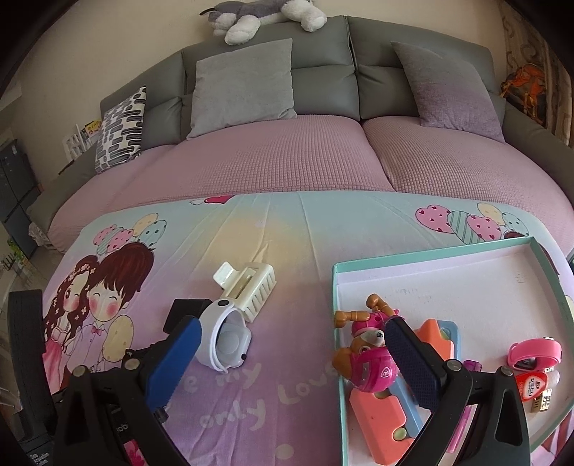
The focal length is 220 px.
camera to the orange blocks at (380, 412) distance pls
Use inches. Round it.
About 4 in from the camera.

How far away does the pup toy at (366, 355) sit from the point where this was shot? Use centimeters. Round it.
Its depth is about 11 cm.

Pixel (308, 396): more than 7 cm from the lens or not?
yes

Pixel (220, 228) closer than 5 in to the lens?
no

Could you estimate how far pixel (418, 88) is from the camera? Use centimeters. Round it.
I'd say 49 cm.

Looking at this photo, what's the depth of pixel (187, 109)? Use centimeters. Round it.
It's about 77 cm away.

